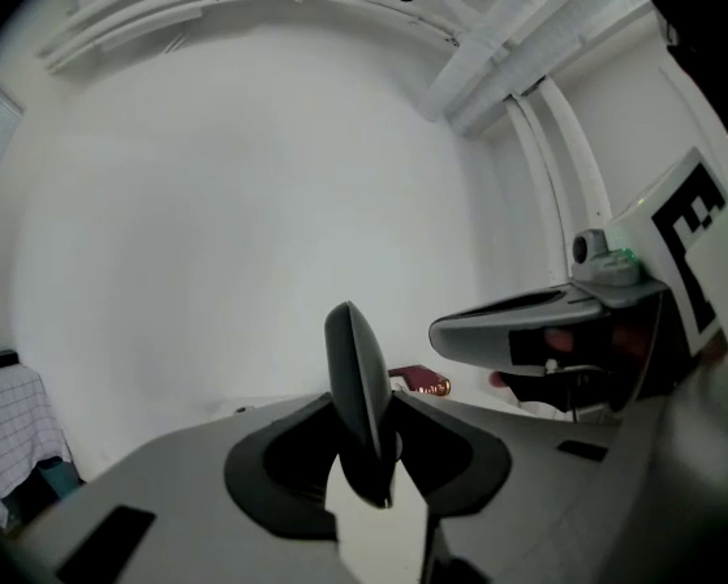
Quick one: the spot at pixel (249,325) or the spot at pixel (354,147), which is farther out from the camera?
The spot at pixel (354,147).
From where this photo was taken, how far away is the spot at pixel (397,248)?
69.6 cm.
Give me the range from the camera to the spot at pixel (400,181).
71.6 cm.
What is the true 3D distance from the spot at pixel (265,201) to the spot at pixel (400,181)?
51.3 cm.
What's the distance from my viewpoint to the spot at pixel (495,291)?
83.3 cm.
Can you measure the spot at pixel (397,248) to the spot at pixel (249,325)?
56.1 cm.
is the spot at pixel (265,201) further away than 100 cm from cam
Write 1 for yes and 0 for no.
0
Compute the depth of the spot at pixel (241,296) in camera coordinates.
53.9 cm.
